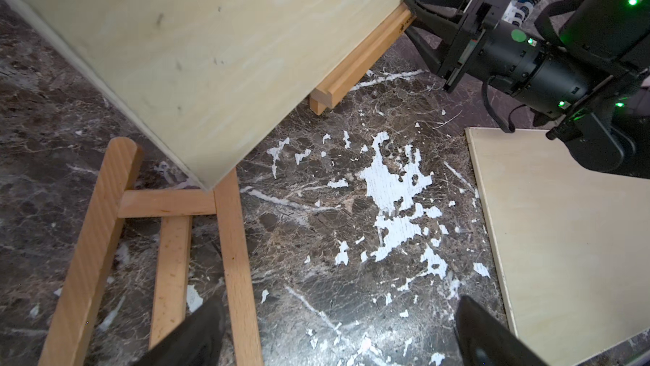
> whats the distance gripper tips -> the pale wooden easel leg at (x=61, y=359)
I'd put it at 192 millimetres.
